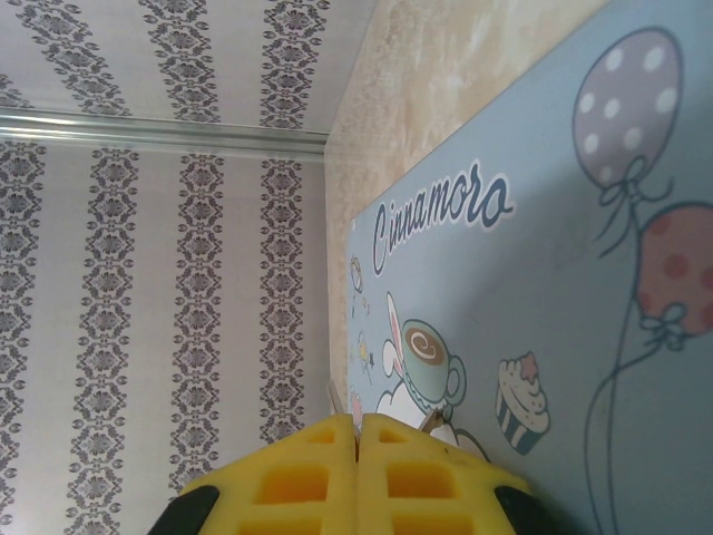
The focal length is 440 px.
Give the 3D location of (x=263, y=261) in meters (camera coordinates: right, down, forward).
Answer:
(-0.157, -0.018, 0.737)

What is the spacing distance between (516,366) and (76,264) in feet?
2.456

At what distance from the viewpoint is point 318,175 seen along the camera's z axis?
78.3 centimetres

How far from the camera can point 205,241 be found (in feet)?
2.364

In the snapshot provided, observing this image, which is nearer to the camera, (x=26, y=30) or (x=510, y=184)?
(x=510, y=184)

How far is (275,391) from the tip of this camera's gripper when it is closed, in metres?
0.645

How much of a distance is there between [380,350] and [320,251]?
62.3 centimetres

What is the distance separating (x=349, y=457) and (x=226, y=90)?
66.3 centimetres

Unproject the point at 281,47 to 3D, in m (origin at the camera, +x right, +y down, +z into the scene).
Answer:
(-0.095, -0.283, 0.548)

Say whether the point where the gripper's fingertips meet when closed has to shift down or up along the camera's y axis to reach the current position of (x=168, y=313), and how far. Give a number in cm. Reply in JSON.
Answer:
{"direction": "down", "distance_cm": 3.0}

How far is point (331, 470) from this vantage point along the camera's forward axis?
0.069 meters

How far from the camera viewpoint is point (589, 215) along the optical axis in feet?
0.206

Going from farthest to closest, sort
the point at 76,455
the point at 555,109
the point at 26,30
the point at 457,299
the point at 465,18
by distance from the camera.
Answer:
1. the point at 76,455
2. the point at 26,30
3. the point at 465,18
4. the point at 457,299
5. the point at 555,109

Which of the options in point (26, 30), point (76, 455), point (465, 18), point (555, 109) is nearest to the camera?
point (555, 109)

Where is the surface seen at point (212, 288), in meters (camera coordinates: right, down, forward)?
(-0.234, 0.026, 0.710)

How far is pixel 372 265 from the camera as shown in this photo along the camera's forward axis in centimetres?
15.2

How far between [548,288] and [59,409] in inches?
29.66

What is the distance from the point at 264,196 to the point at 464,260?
2.288 ft

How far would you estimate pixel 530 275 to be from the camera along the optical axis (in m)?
0.074

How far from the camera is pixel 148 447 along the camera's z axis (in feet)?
2.131

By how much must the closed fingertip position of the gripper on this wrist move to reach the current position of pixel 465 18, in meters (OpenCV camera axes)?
(0.061, -0.180, 0.154)

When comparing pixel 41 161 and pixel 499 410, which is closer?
pixel 499 410

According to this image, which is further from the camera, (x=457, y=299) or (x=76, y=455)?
(x=76, y=455)

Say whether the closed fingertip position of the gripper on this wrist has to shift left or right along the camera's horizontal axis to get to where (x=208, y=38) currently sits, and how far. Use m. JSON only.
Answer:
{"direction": "left", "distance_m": 0.180}

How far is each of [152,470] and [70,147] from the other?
519 millimetres

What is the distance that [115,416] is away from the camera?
2.121ft

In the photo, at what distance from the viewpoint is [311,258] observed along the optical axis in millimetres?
756
